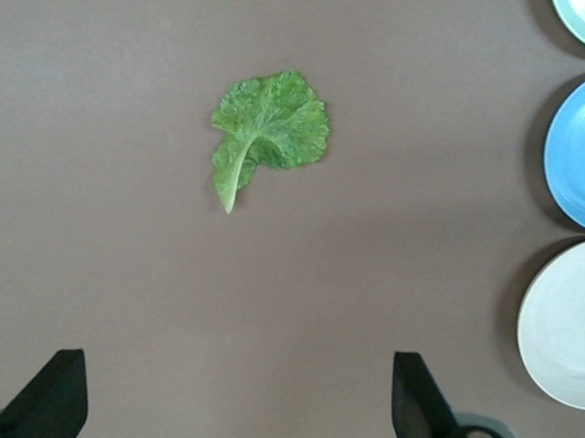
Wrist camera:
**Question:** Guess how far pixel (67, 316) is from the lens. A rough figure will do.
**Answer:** 64 centimetres.

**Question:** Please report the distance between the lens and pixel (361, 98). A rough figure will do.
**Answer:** 60 centimetres.

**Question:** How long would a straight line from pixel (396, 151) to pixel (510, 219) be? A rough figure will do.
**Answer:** 17 centimetres.

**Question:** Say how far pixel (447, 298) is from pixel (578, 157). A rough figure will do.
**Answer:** 23 centimetres.

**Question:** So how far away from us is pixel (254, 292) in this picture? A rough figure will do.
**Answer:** 65 centimetres.

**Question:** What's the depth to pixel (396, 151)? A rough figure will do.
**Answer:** 62 centimetres.

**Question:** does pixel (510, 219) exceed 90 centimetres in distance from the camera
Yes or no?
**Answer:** No.

